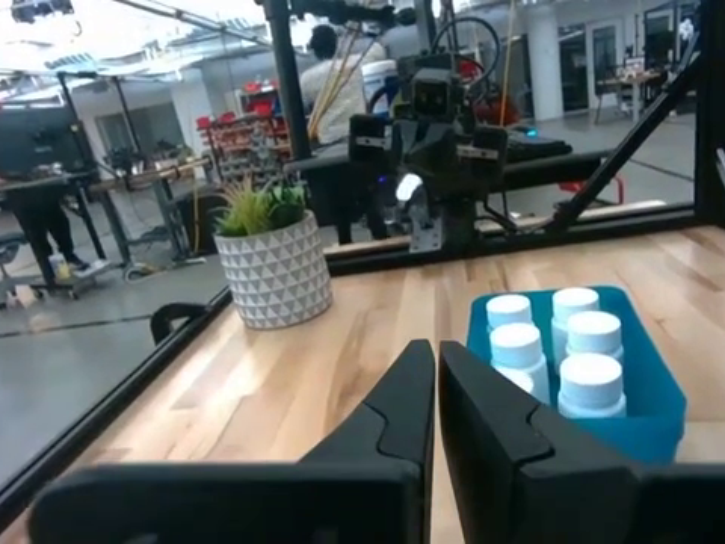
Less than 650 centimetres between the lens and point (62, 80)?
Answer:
yes
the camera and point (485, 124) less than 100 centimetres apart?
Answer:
yes
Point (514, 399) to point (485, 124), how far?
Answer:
52.4 centimetres
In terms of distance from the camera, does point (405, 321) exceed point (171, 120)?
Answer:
no
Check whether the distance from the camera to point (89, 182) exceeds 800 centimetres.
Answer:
no
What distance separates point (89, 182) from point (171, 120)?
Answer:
77.6 centimetres
